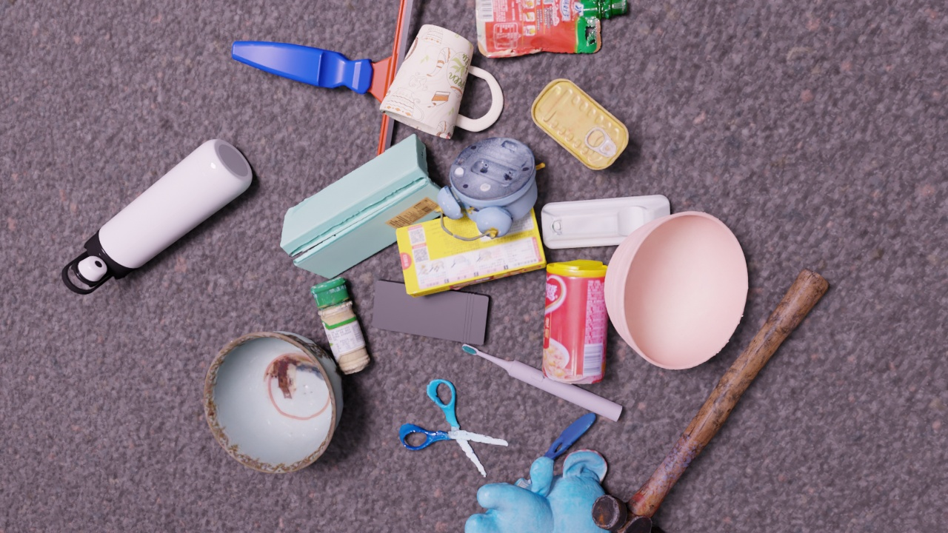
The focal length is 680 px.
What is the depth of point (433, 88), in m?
0.678
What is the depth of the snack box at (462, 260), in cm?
73.2
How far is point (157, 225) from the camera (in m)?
0.757
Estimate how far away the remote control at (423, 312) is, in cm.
77.6
